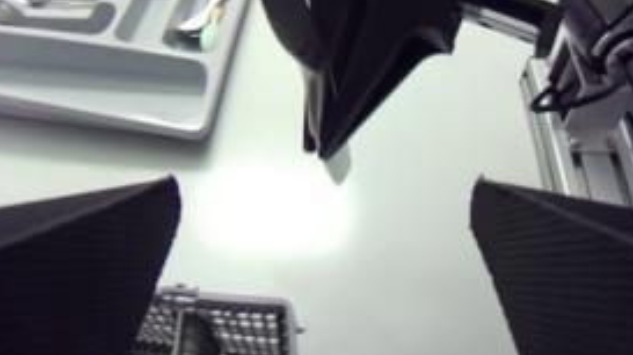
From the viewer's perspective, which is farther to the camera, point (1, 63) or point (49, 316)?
point (1, 63)

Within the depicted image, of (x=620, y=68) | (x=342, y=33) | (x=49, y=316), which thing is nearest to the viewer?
(x=49, y=316)

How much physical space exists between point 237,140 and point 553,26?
0.319 metres

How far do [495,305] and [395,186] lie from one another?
13.1 cm

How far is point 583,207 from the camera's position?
0.079 m

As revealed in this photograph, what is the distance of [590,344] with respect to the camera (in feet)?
0.233

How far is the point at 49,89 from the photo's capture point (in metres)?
0.494

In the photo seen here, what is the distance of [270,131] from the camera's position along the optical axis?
474mm

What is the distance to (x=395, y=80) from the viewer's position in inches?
8.85

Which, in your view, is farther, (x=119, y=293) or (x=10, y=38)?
(x=10, y=38)

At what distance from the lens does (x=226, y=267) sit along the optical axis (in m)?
0.400

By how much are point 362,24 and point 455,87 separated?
0.310 metres

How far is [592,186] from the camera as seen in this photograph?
39.4 centimetres

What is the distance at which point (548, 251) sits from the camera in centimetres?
8.4

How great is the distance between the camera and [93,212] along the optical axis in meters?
0.081

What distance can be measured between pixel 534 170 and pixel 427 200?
0.108 meters

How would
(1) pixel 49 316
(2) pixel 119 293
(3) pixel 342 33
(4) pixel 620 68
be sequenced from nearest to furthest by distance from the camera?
(1) pixel 49 316 → (2) pixel 119 293 → (3) pixel 342 33 → (4) pixel 620 68

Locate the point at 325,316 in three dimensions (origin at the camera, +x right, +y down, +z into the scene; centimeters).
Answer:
(0.6, 10.4, 38.0)

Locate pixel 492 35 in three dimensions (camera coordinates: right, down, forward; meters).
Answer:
(0.199, -0.154, 0.552)

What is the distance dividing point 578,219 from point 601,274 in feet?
0.034

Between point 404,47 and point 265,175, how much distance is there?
9.89 inches

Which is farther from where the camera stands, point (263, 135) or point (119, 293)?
point (263, 135)

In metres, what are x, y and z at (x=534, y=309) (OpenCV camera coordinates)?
(0.040, 0.026, 0.091)
